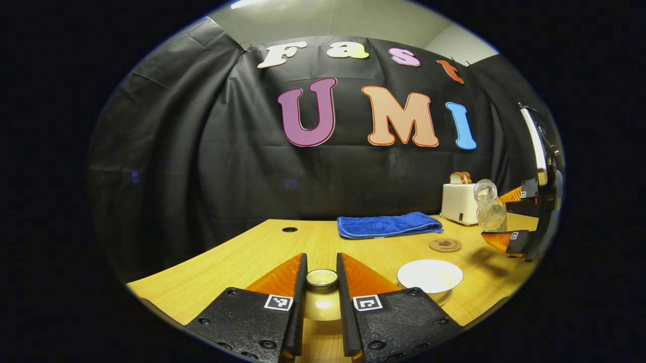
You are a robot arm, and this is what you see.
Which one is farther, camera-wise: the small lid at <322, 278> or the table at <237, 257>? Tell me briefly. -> I think the table.
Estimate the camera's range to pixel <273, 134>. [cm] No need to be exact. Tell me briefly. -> Roughly 68 centimetres.
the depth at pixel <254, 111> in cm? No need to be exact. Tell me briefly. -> Around 67 centimetres.
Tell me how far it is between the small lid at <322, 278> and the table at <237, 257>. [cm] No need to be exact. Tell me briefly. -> Roughly 30 centimetres in a straight line.
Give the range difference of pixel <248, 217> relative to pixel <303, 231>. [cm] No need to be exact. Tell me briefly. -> Pixel <248, 217> sits 14 centimetres further back.
